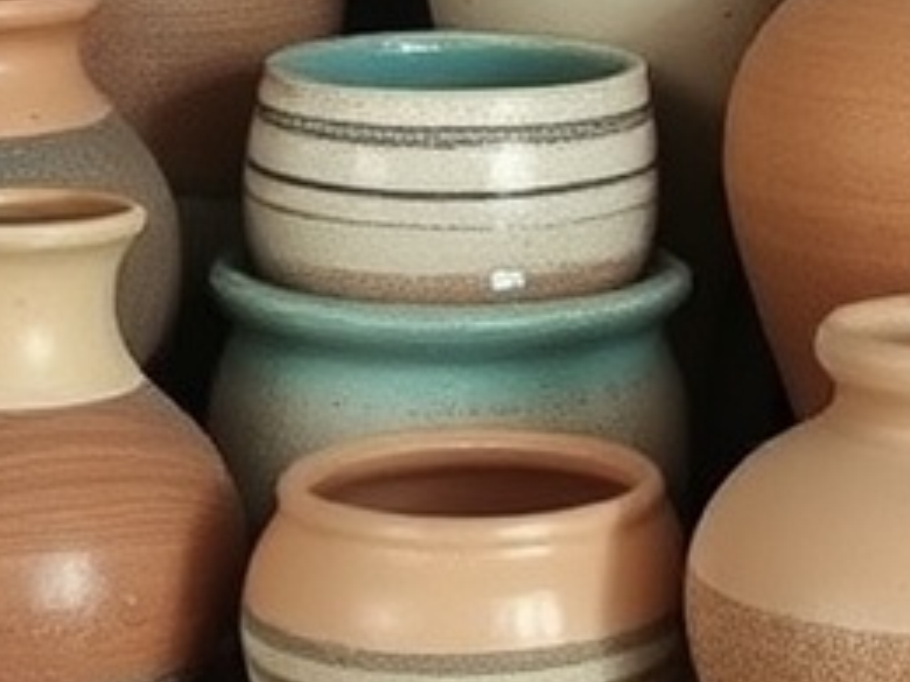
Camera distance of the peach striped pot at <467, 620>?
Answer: Approx. 165.6 cm
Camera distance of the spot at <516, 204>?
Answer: Approx. 177.0 cm
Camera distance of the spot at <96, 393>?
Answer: Approx. 174.5 cm
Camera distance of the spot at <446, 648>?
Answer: Approx. 165.7 cm
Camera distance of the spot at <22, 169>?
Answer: Approx. 178.5 cm
